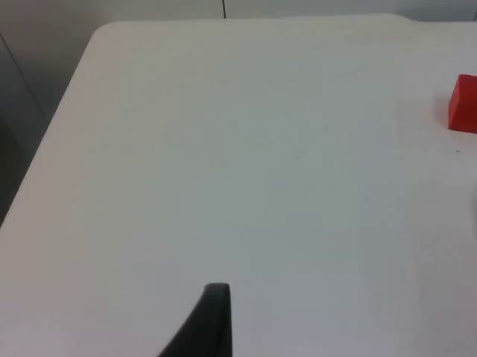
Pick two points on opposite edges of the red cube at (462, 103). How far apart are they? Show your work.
Actual span ≈ 6.7 cm
Opposite edges: (462, 74), (462, 131)
Span in pixels = 131 - 74 = 57 px
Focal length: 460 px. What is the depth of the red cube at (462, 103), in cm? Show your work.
Depth = focal length * actual span / span in pixels = 460 * 6.7 / 57 = 54.1 cm
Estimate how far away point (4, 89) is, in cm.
91.5
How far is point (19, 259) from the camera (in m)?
0.474
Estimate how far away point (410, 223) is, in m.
0.473
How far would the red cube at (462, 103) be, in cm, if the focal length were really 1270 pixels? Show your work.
Depth = focal length * actual span / span in pixels = 1270 * 6.7 / 57 = 149.3 cm
